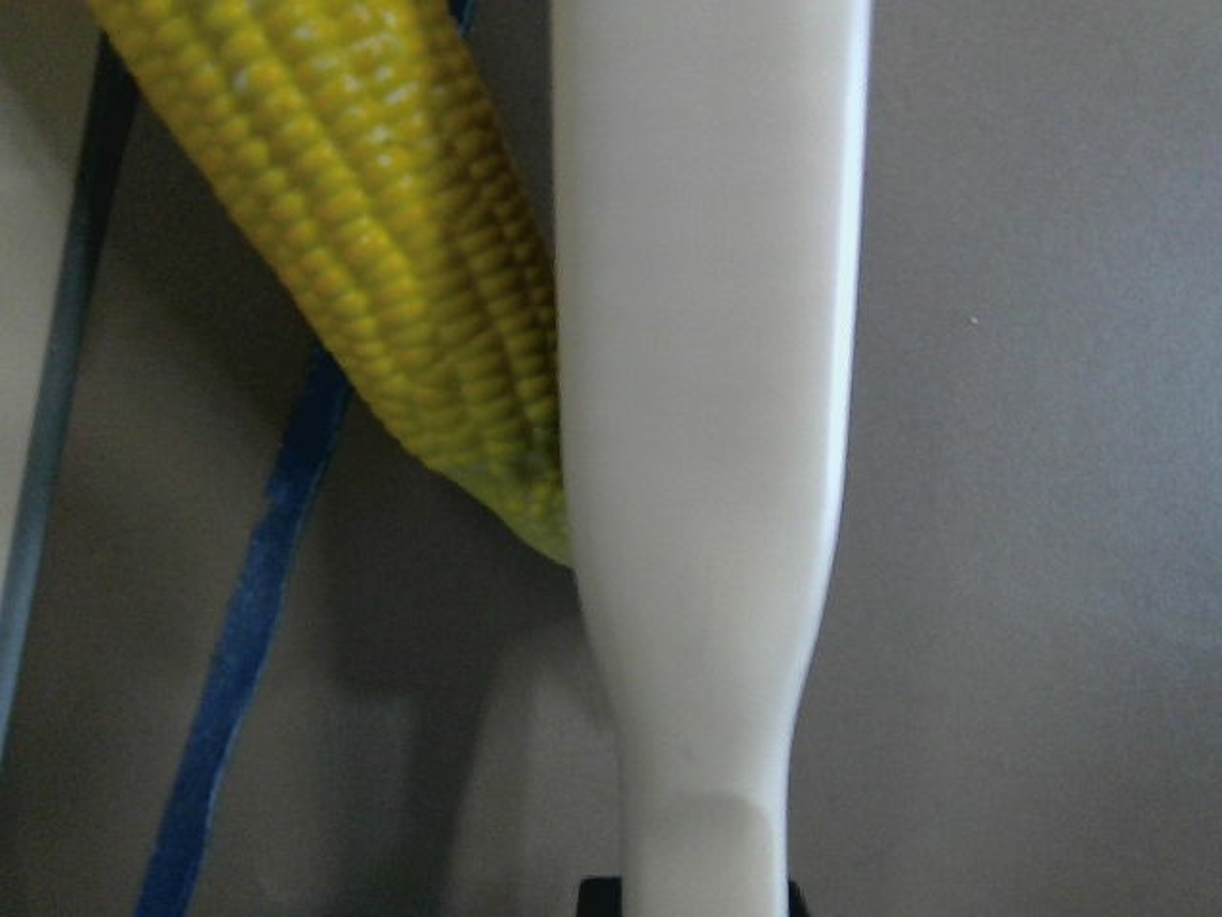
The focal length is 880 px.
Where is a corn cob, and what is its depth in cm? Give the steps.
Position in the image: (337, 119)
Opposite edges: (299, 301), (505, 153)
Apparent size = √((505 - 299)² + (301 - 153)²) = 254 px
Real size ≈ 4.1 cm
Depth = focal length × real size / apparent size = 880 × 4.1 / 254 = 14.2 cm
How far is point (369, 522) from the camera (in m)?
0.18
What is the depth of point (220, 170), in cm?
13.5
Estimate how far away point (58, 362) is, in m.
0.16
